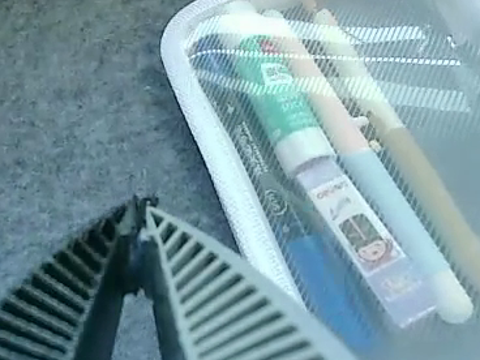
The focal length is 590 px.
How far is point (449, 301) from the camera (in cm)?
19.2
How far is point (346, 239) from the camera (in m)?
0.21
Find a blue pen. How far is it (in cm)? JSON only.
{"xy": [322, 274], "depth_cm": 20.5}
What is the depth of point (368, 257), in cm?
20.5
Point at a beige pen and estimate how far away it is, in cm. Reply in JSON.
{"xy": [462, 244], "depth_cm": 20.2}
